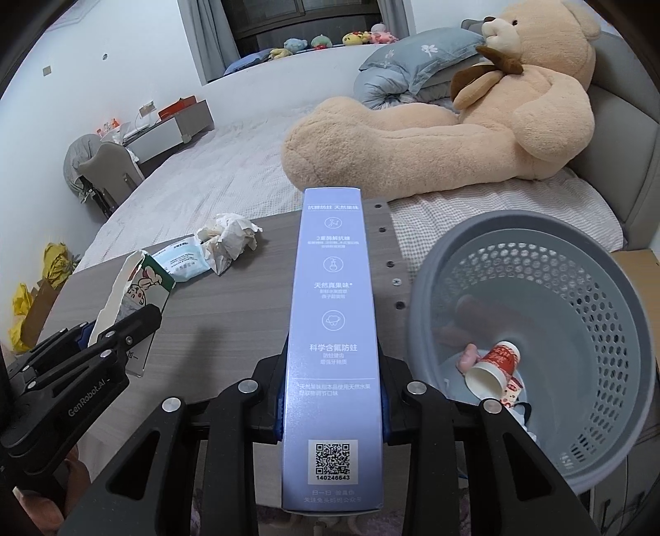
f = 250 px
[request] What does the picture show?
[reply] A gripper holds an upright periwinkle box over a grey table, with a basket on the right, another gripper holding a carton on the left, and a bed with a large plush bear behind.
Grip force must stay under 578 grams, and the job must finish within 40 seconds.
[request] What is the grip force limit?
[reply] Under 578 grams
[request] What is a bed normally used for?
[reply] It is used for sleeping or resting.
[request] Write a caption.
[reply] Black grippers work at a grey table in a bedroom with a giant teddy bear.
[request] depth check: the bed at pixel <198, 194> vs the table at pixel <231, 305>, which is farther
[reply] Probably the bed.
